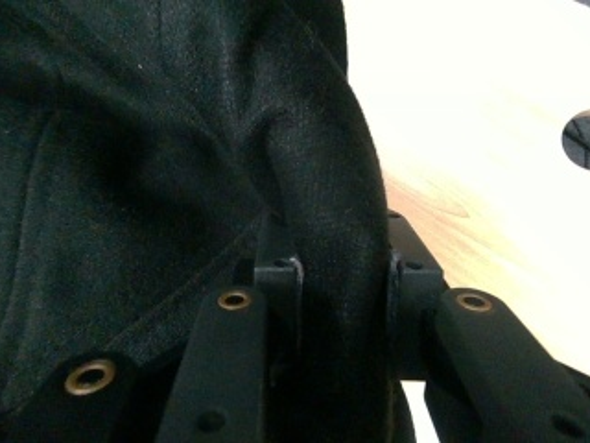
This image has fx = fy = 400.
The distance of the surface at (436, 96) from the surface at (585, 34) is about 11.9 cm.
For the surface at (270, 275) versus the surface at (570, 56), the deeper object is the surface at (570, 56).
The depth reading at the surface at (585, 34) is 31.3 cm.
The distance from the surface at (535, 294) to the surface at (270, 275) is 29.9 cm.
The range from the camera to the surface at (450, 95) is 33.5 cm.
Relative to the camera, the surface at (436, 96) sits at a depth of 33.8 cm.
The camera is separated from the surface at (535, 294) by 30.7 cm.
